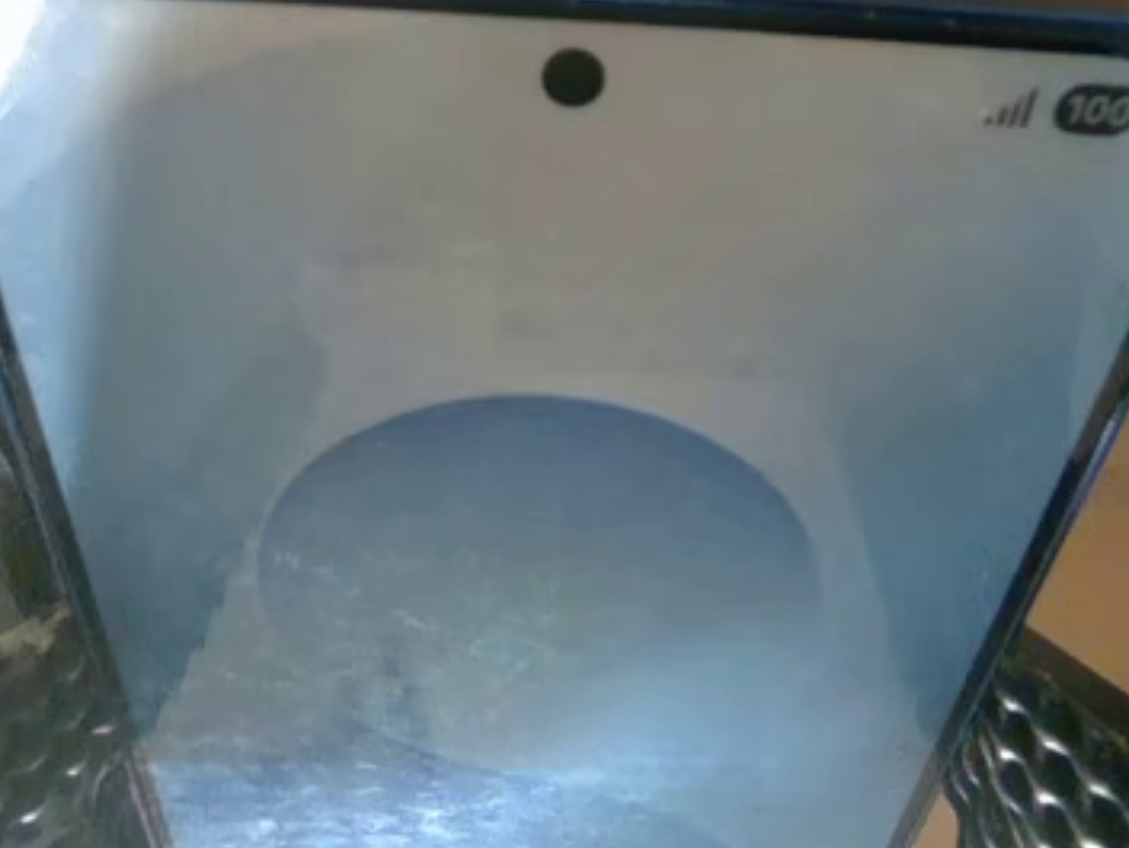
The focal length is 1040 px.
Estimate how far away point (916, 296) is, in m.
0.06
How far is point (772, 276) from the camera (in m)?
0.06
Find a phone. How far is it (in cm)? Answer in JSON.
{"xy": [574, 289], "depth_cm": 6.2}
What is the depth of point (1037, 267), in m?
0.06
